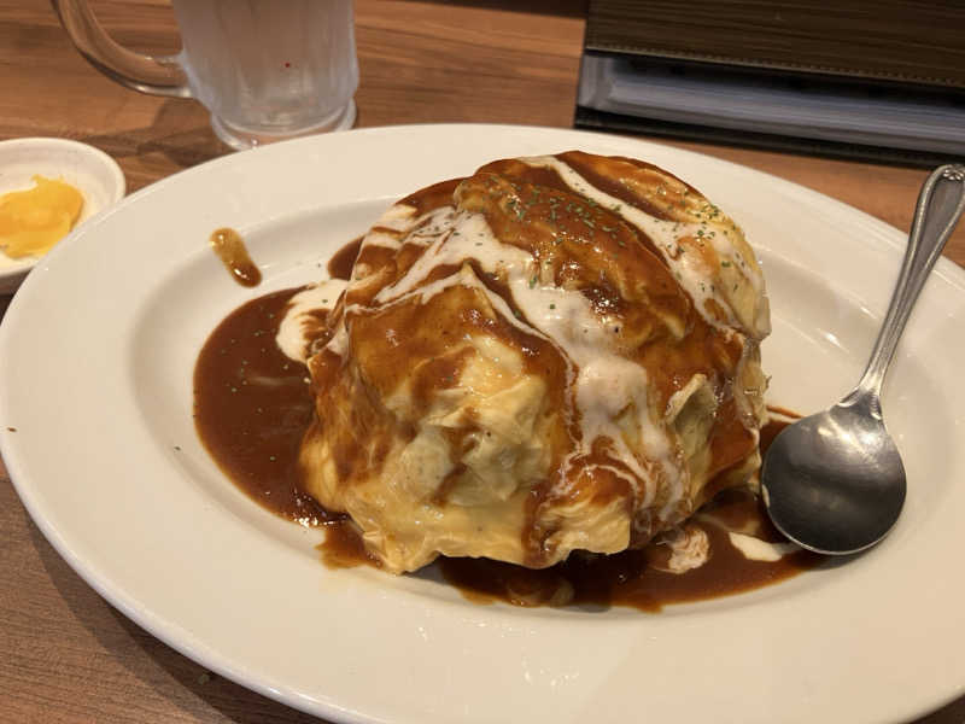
> For this image, is the spoon bowl at pixel [835, 479] less than 200 mm away from the camera?
A) Yes B) No
B
> The fluffy omelette at pixel [533, 366] is how far from the camera?
A) 1357 mm B) 295 mm C) 2912 mm D) 633 mm
B
> What's the camera depth reading for the point at [495, 539]?
A) 218 mm B) 305 mm C) 111 mm D) 155 mm
B
